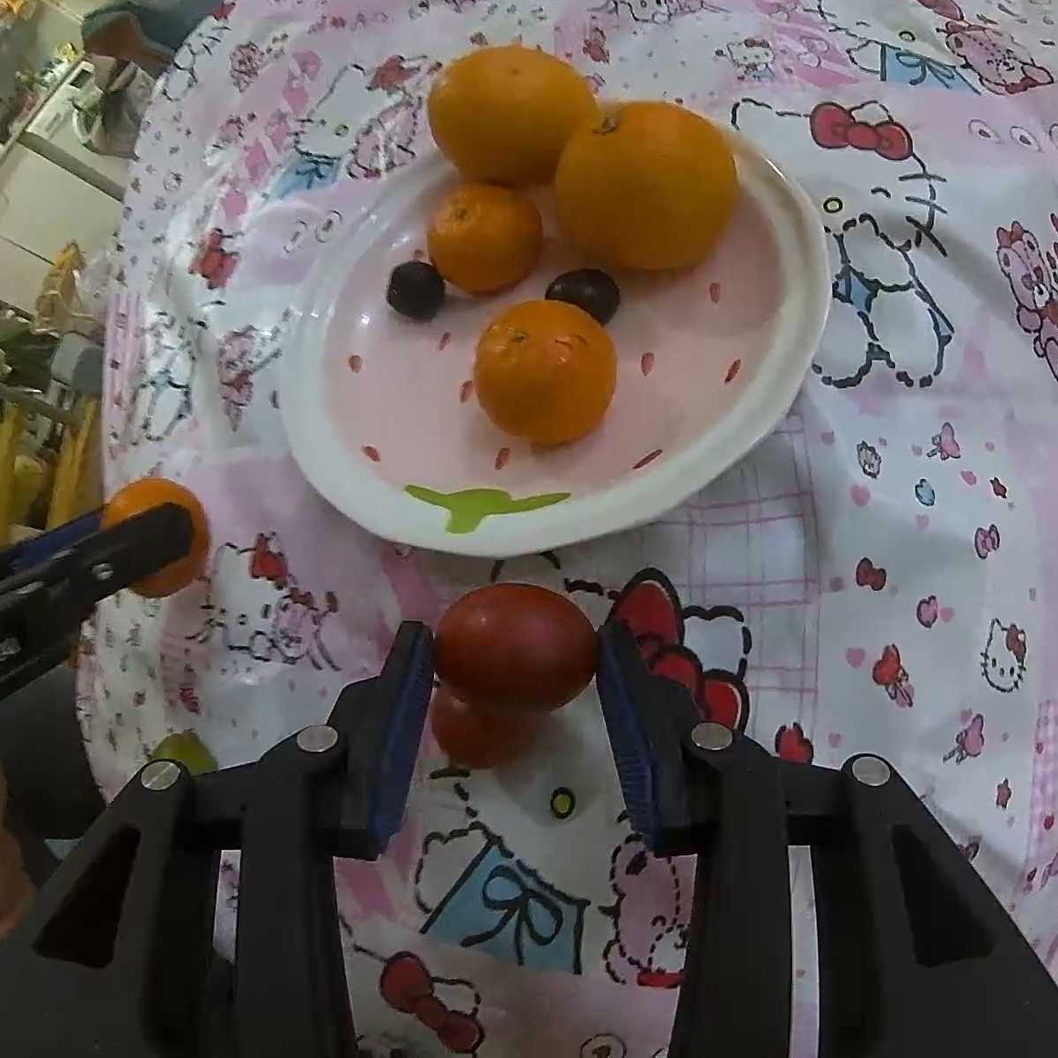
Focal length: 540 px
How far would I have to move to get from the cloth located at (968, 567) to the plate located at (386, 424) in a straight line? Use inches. 7.6
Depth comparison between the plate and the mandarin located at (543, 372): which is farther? plate
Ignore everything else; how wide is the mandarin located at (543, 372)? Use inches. 1.6
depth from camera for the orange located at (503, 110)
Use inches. 6.0
